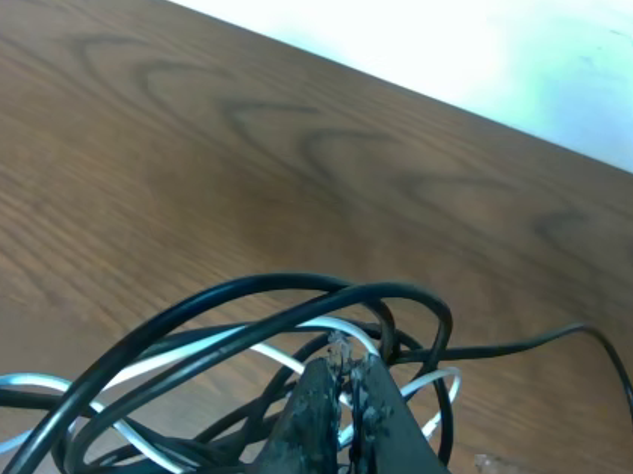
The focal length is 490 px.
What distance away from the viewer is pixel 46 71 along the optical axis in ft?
1.791

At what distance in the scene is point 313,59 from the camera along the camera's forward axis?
0.537 m

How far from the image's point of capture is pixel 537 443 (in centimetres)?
38.3

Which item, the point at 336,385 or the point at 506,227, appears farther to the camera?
the point at 506,227

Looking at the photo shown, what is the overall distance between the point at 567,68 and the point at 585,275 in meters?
0.183

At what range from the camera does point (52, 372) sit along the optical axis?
0.422 meters

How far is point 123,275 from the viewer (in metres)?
0.452

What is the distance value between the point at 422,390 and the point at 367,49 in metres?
0.333

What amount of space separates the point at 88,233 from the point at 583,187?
477mm

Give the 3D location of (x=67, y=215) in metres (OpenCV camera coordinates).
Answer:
(-0.238, -0.021, 0.477)

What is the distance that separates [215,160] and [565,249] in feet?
1.136

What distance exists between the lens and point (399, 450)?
0.062 meters

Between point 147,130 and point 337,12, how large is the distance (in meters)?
0.226

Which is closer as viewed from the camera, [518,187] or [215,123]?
[518,187]

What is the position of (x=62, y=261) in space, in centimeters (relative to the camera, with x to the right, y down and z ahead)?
(-23.3, 2.3, 45.9)

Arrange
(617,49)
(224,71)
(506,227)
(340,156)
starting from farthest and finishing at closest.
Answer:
1. (224,71)
2. (340,156)
3. (506,227)
4. (617,49)

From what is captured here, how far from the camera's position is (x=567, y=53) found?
39.0 centimetres

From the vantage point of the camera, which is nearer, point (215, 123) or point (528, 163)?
point (528, 163)

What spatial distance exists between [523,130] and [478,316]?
0.662ft

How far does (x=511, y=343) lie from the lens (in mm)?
413

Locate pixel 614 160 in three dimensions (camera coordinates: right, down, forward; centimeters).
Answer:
(29.2, -7.5, 46.6)

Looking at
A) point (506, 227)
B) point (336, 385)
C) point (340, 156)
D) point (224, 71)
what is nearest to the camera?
point (336, 385)

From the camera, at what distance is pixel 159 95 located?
527 millimetres
